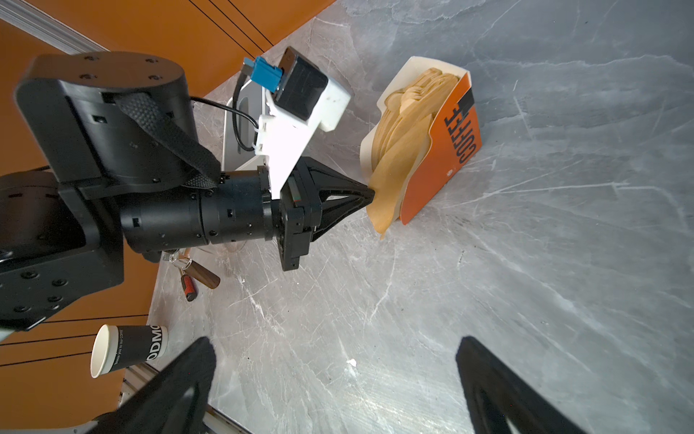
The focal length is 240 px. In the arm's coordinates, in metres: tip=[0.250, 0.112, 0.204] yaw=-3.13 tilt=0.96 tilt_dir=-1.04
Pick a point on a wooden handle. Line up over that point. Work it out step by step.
Wooden handle: pixel (202, 276)
Where the gripper would land: (448, 314)
Error right in the picture ≈ -0.375 m
Error up in the picture ≈ 0.051 m
Picture right, in the arm's axes = (cos(yaw), sin(yaw)) = (cos(-3.13), sin(-3.13)) = (-1.000, -0.012)
Picture up, in the arm's axes = (-sin(yaw), cos(yaw)) = (0.012, -1.000)
Move = error right · picture right + error up · picture up = -0.375 · (-1.000, -0.012) + 0.051 · (0.012, -1.000) = (0.376, -0.046) m
New position = tip + move = (0.250, 0.112) + (0.376, -0.046) = (0.626, 0.066) m
Distance to move = √(0.376² + (-0.046)²) = 0.379 m
Lined up to begin with (within 0.02 m)? 0.379 ≥ 0.02, so no
